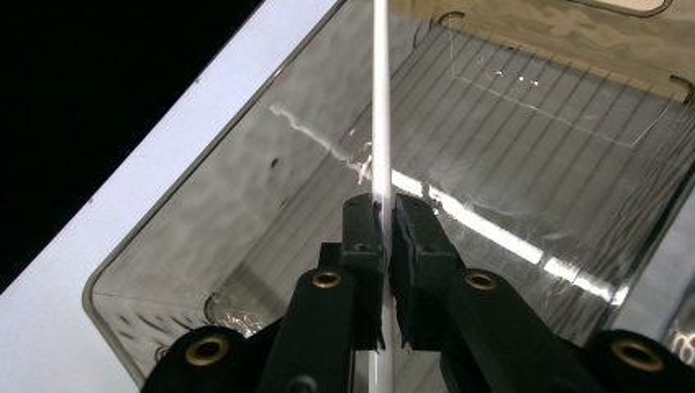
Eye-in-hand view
1. Estimate how far from the lens pixel (430, 117) is. Tell me briefly.
Depth: 216mm.
2. From the camera's point of view, is pixel (633, 87) or pixel (100, 343) farther away? Answer in a sentence.
Pixel (100, 343) is the more distant one.
3. please estimate depth for pixel (482, 126)
Tell me briefly.
Looks like 205mm.
4. Okay, pixel (231, 131) versus pixel (286, 367): which one's closer to the camera? Answer in a sentence.
Pixel (286, 367) sits closer.
